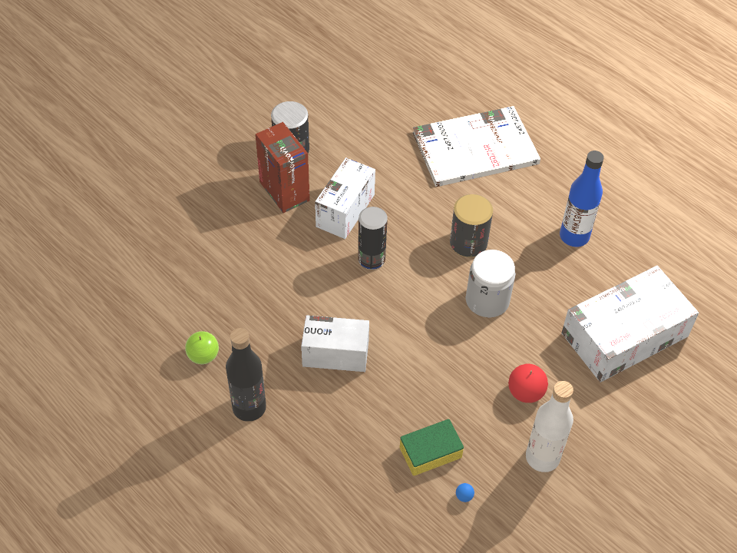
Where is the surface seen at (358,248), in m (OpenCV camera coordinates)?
(-0.020, -0.054, 2.198)

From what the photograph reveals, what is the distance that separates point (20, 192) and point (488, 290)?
38.00 inches

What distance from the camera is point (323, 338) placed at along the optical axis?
2.039 meters

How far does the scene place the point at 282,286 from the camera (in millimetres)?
2189

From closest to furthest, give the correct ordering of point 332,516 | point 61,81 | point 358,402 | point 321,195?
1. point 332,516
2. point 358,402
3. point 321,195
4. point 61,81

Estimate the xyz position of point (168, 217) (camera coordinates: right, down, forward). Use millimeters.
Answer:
(-396, -116, 2281)

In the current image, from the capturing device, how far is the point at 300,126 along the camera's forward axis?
7.510 feet

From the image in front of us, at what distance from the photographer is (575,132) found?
2433mm

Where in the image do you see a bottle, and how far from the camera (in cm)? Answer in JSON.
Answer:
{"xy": [245, 379], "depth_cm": 190.4}

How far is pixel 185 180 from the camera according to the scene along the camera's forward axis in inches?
92.00

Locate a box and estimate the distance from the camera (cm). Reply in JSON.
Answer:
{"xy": [345, 197], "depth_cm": 221.4}

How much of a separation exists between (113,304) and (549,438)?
33.46 inches

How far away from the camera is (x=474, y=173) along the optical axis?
234.1 cm

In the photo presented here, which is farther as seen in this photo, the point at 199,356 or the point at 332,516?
the point at 199,356

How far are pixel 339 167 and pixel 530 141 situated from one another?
1.382 ft

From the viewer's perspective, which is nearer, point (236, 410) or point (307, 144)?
point (236, 410)

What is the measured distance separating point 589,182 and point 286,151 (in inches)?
22.48

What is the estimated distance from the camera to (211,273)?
7.231 ft

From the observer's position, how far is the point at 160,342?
2.111 metres
